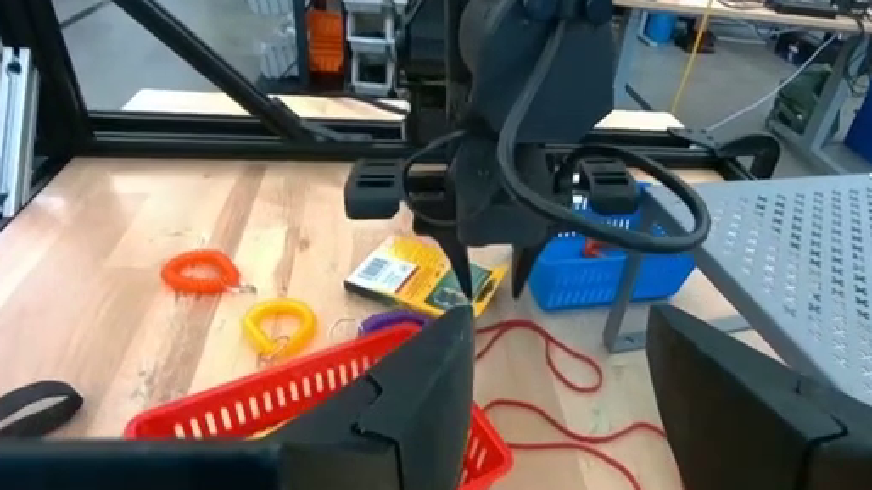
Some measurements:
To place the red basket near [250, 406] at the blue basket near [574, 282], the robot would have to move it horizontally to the right in the image.
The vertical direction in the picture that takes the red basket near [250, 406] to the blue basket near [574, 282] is up.
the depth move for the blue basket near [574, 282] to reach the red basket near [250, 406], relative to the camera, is closer
